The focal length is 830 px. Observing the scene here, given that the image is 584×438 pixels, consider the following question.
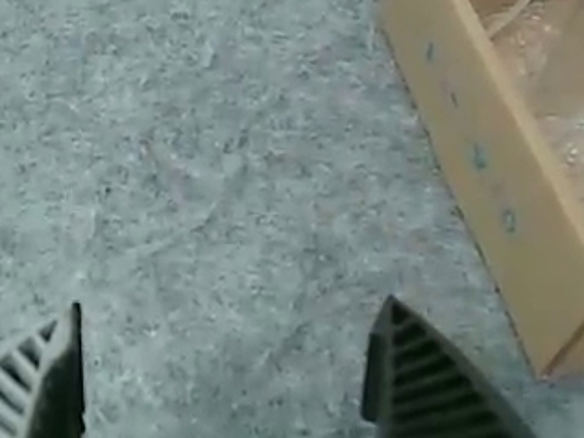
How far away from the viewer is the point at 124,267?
27.1 centimetres

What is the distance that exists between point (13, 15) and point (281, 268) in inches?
6.08

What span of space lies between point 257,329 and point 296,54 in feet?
0.39

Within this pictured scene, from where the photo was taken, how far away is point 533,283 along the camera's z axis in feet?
0.84

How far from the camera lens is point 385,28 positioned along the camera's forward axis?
1.090 ft

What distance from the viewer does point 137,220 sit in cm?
28.0

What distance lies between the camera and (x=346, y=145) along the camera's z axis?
12.06 inches

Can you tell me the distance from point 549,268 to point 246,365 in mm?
91

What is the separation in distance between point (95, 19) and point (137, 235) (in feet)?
0.34

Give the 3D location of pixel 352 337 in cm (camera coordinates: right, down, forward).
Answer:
(1.8, 3.7, 26.7)

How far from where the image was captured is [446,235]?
290 mm

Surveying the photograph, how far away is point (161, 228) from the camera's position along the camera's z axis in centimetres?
28.0

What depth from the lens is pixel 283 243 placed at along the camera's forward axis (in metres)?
0.28

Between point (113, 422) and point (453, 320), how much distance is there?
0.11 m

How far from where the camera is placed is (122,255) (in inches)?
10.74

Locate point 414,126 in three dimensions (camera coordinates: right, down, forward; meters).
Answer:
(0.045, -0.034, 0.314)

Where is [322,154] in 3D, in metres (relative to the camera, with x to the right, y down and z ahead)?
(0.011, -0.023, 0.303)

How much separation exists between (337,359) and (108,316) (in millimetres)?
73
